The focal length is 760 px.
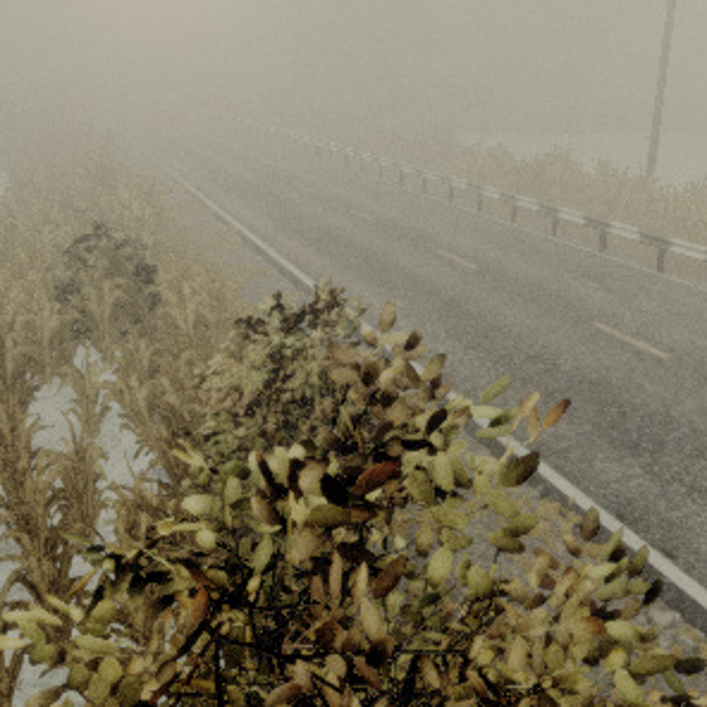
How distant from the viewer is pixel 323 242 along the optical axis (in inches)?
782

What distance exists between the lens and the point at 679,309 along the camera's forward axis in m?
14.4

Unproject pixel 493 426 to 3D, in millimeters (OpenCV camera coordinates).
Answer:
(554, 274, 3063)

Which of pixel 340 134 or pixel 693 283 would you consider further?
pixel 340 134

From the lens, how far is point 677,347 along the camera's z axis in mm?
12452

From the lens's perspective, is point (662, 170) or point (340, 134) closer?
point (662, 170)

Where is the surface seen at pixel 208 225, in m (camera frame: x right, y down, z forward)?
(-4.43, -4.01, 23.16)

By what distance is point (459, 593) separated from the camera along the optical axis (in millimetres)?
7459

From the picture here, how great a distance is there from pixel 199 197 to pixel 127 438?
17.5 meters

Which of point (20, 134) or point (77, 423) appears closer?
point (77, 423)

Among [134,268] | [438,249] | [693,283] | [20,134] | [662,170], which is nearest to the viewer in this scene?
[134,268]

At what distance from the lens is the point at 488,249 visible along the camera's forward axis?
1871 centimetres

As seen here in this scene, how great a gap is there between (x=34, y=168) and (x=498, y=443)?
1046 inches

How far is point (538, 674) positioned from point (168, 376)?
23.4ft

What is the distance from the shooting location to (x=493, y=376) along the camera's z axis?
38.3 ft

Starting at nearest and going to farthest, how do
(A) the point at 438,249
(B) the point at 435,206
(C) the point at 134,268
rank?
(C) the point at 134,268 → (A) the point at 438,249 → (B) the point at 435,206

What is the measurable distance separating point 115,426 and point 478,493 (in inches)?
372

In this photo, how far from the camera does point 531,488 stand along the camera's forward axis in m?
9.06
